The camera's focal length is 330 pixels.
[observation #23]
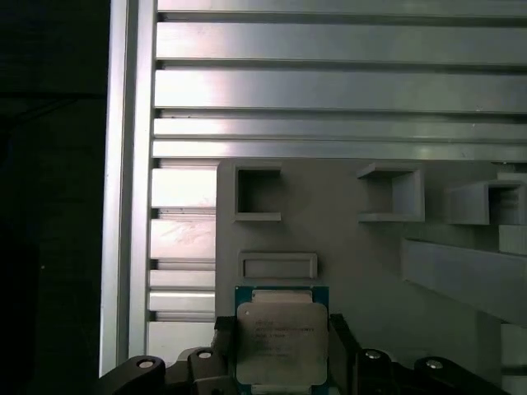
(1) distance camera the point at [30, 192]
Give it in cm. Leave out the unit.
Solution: 108.8
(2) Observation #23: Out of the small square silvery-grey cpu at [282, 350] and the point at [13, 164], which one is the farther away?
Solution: point at [13, 164]
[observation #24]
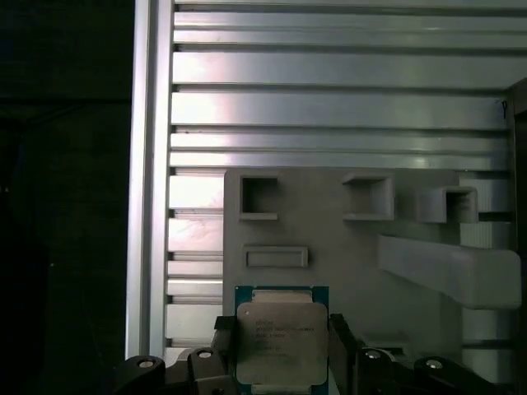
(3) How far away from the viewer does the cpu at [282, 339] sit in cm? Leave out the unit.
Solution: 15.1
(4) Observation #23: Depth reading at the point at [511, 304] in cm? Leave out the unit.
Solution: 14.2
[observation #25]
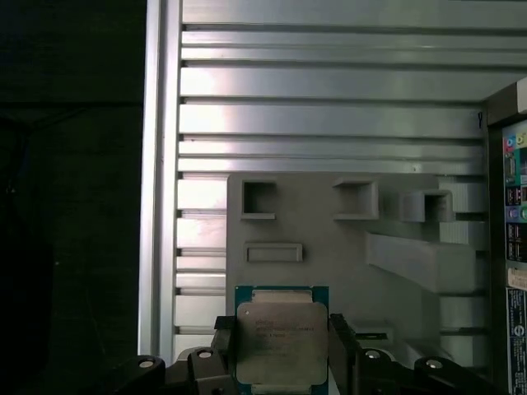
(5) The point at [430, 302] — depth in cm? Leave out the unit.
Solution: 33.1
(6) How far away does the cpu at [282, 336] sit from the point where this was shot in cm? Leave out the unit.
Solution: 15.2
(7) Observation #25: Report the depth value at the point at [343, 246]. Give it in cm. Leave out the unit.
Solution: 33.1
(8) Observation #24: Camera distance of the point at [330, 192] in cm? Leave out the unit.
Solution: 30.0
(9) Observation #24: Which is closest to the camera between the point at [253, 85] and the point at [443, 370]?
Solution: point at [443, 370]
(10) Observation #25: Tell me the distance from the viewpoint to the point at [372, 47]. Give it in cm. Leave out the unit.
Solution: 34.7
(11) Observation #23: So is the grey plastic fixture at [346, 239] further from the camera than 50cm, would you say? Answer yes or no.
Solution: no
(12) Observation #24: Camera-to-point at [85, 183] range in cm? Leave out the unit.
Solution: 114.1
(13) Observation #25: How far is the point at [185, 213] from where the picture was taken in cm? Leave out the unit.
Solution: 34.1
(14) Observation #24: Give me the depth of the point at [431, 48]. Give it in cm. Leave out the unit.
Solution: 31.3
